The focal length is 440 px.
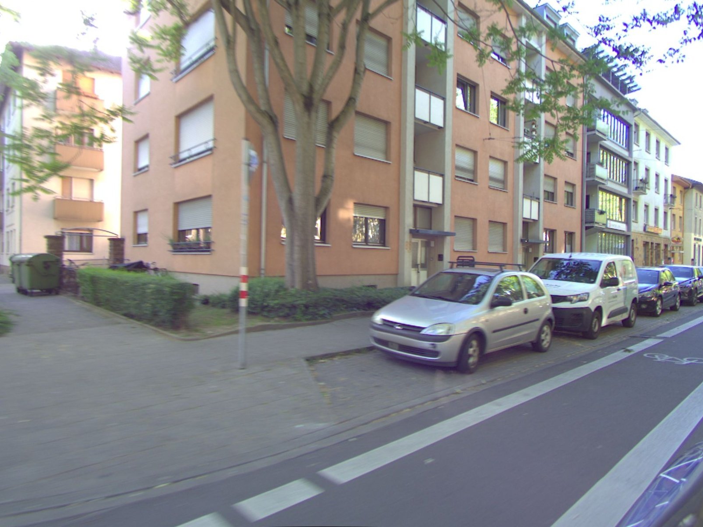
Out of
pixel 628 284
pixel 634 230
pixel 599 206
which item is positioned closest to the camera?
pixel 628 284

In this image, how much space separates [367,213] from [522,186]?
1056cm

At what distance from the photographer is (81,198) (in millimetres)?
23789

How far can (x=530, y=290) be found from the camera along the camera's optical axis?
8.26 meters

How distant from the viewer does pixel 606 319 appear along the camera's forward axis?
32.6 feet

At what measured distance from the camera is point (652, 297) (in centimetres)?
1359

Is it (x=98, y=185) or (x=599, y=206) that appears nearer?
(x=98, y=185)

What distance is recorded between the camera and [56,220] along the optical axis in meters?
22.8

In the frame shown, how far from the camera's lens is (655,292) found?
14.0 meters

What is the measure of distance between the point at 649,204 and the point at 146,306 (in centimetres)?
4291

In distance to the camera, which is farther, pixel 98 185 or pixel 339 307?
pixel 98 185

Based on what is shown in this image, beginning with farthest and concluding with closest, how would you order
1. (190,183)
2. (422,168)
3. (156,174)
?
(422,168), (156,174), (190,183)

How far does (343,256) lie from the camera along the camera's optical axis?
13824mm

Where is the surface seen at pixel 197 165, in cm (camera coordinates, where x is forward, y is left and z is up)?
(1333, 483, 295)

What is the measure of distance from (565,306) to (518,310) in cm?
281

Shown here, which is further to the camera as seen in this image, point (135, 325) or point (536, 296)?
point (135, 325)

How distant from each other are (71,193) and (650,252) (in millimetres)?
45603

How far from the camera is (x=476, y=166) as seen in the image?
1957cm

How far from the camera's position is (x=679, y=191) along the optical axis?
156ft

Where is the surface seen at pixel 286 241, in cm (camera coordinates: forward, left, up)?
(954, 143, 47)

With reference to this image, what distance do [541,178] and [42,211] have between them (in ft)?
87.1

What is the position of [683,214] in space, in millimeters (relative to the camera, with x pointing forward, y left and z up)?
(48523, -35034, 5008)

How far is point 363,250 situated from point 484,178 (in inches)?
328
